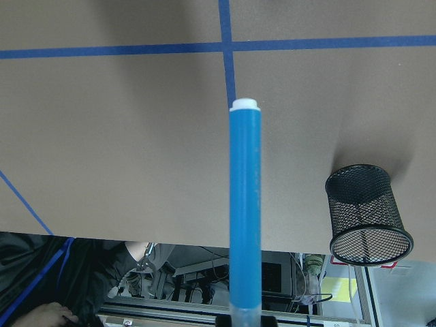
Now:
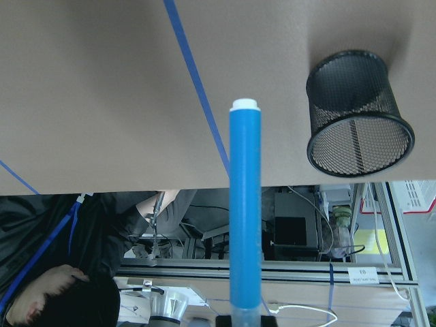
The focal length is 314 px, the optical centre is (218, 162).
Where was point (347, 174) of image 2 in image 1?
[356, 261]
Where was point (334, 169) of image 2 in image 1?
[348, 257]
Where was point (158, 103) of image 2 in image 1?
[198, 179]
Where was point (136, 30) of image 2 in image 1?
[199, 128]
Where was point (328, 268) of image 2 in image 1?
[305, 320]
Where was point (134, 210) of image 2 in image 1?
[123, 248]
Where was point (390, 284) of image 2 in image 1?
out of view
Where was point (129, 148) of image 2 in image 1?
[158, 209]
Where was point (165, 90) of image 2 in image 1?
[208, 171]
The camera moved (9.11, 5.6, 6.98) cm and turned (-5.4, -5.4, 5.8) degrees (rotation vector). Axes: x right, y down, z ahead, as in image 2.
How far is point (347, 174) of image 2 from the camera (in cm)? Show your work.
Match in image 1: (356, 261)
Lens distortion: small
Corrected for the turn = (356, 261) rotated by (5.4, 5.4, -5.8) degrees = (397, 217)
Parallax in x = 397 - 347 = 50 px
Pixels from centre = 397 - 218 = 179 px
Depth = (focal length · move right - pixels from centre · move ahead) / parallax = (314 · 9.11 - 179 · 6.98) / 50 = (2860.54 - 1249.42) / 50 = 1611.12 / 50 = 32.2 cm
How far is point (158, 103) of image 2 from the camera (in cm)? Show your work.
Match in image 1: (198, 179)
Lens distortion: small
Corrected for the turn = (198, 179) rotated by (5.4, 5.4, -5.8) degrees = (228, 150)
Parallax in x = 228 - 158 = 70 px
Pixels from centre = 228 - 218 = 10 px
Depth = (focal length · move right - pixels from centre · move ahead) / parallax = (314 · 9.11 - 10 · 6.98) / 70 = (2860.54 - 69.8) / 70 = 2790.74 / 70 = 39.9 cm
